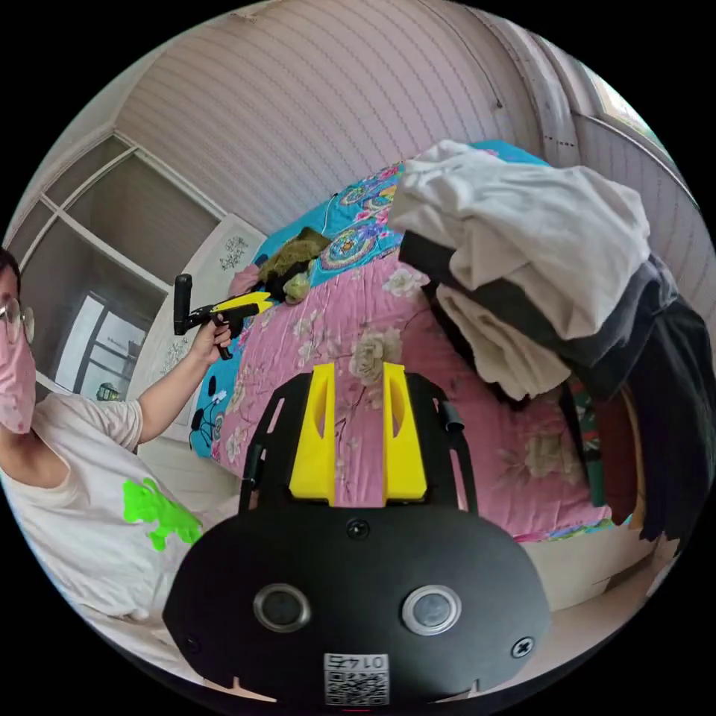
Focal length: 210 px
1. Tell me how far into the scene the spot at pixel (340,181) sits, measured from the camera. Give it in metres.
1.323 m
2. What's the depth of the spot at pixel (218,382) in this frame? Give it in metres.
1.145 m
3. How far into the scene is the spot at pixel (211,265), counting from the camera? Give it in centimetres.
134.9 cm
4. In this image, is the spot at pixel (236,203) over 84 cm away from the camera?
yes
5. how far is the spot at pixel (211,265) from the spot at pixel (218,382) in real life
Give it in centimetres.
100.7 cm
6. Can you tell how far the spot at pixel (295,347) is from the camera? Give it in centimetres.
82.7 cm
